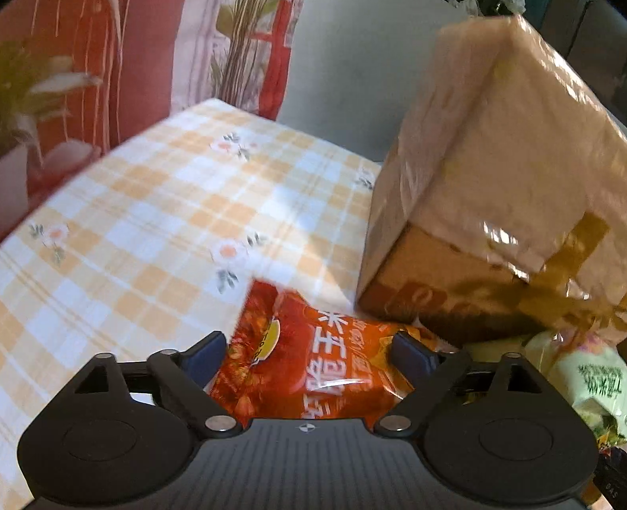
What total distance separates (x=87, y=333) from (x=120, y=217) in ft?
0.369

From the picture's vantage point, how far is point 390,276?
0.194 metres

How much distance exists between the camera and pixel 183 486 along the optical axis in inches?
1.46

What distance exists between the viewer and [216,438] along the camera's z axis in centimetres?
5.4

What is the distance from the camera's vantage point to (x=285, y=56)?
23.64 inches

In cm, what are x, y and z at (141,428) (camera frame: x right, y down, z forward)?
(-3.9, 3.9, 5.0)

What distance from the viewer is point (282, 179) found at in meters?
0.320

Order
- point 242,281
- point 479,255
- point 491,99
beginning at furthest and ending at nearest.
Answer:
point 242,281, point 479,255, point 491,99

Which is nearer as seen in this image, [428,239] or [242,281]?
[428,239]

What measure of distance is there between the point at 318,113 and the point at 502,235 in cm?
111.3

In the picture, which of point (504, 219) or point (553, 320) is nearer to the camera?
point (504, 219)

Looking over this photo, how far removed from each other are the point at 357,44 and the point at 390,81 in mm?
267

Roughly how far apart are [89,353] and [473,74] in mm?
272

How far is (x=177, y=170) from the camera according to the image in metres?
0.283

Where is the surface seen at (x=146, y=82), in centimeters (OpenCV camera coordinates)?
(-23.0, -24.5, 31.5)

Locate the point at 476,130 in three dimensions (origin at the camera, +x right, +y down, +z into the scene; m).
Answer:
(0.077, -0.059, 0.117)

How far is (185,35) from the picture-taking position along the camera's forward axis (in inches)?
12.70

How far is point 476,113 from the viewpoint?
113 mm

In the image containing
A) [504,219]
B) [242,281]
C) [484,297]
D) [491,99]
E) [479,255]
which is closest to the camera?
[491,99]

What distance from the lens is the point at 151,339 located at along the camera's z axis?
0.544ft

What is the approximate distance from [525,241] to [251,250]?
7.88 inches

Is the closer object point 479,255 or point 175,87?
point 479,255

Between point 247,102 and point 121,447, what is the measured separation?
0.681 meters
